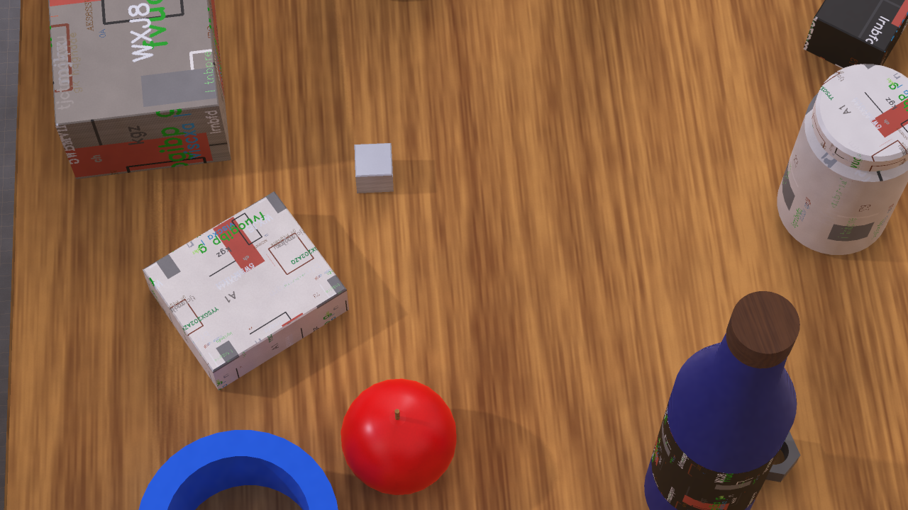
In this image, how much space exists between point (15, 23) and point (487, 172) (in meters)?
0.918

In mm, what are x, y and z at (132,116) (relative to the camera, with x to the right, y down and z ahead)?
(-183, -79, 1022)

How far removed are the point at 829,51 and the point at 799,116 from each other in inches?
1.81

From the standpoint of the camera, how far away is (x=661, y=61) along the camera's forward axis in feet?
3.659

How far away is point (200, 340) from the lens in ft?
3.282

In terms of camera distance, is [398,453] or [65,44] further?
[65,44]

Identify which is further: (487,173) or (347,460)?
(487,173)

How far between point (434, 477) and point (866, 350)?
26.4cm

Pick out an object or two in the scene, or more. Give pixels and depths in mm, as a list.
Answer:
- block [374,168]: 1057 mm
- bottle [728,413]: 837 mm

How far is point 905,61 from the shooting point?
111.6 cm

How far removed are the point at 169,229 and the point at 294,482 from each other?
0.193 meters

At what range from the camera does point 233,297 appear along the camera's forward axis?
3.320 ft

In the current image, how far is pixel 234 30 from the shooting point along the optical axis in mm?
1124

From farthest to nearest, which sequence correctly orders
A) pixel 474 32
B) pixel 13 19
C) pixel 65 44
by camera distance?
pixel 13 19
pixel 474 32
pixel 65 44

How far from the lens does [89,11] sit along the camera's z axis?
3.450 ft

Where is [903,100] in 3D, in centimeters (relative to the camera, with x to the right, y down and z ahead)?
(24.2, -8.3, 96.8)

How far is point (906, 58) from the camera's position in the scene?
111.7cm

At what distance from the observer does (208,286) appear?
3.329ft
